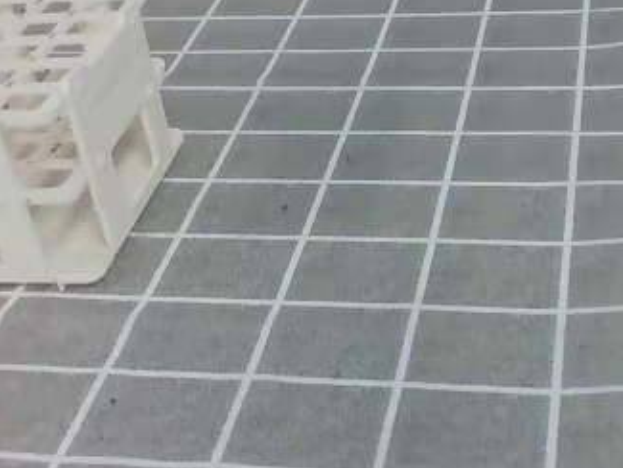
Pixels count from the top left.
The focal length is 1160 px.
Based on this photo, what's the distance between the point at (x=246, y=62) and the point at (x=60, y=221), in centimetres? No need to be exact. 17 centimetres
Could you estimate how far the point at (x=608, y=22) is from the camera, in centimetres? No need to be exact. 53 centimetres
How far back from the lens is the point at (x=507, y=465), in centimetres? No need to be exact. 31 centimetres
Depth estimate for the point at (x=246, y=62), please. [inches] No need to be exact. 21 inches
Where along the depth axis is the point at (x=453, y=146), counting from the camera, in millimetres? 456 millimetres
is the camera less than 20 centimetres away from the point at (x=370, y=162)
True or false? False
